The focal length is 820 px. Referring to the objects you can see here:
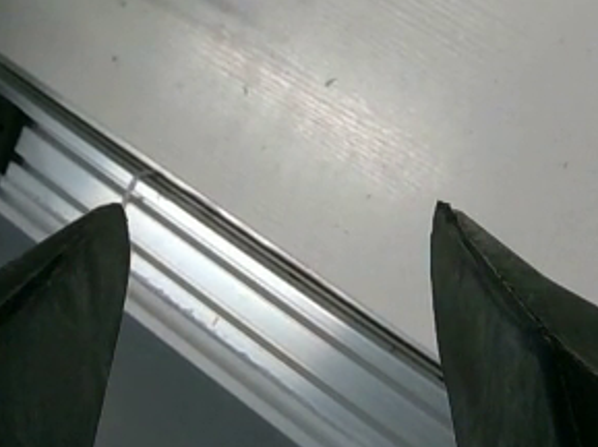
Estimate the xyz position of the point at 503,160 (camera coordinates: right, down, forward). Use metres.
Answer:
(0.116, -0.036, 0.457)

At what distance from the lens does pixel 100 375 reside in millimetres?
130

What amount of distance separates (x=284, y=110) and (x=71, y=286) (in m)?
0.403

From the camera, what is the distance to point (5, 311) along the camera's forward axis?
0.095 meters

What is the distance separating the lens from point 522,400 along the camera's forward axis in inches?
3.45

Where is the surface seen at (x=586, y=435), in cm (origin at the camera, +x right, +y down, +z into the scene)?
(2.3, 1.6, 6.6)

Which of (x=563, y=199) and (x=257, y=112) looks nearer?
(x=563, y=199)

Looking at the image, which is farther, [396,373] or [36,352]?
[396,373]

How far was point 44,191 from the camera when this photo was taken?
23.43 inches

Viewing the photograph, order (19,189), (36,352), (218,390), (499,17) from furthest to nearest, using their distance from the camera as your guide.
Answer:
(19,189) > (218,390) > (499,17) > (36,352)

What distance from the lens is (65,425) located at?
115 mm

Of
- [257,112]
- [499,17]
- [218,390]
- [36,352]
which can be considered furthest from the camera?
[218,390]

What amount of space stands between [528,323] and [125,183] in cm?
49.8

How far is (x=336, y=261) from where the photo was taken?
510 mm

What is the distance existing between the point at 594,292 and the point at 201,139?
0.260m

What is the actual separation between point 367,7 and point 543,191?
14.8cm

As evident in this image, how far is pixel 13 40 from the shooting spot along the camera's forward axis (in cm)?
59.0

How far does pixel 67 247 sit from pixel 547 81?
374mm

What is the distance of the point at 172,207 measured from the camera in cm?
55.2

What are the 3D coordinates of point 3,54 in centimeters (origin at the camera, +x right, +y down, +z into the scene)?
(-22.1, -12.6, 59.6)

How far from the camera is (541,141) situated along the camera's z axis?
44.7cm

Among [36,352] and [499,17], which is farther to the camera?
[499,17]
